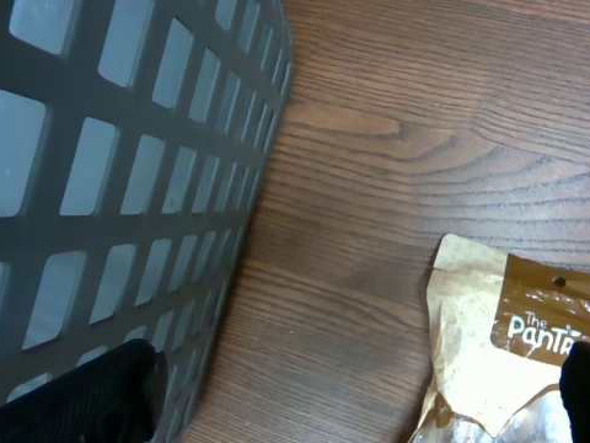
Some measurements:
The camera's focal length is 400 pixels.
[INFO] pre-approach gripper alignment for the grey basket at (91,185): 73 millimeters to the left / 32 millimeters up
[INFO] lateral correction for the snack bag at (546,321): 116 millimeters to the right
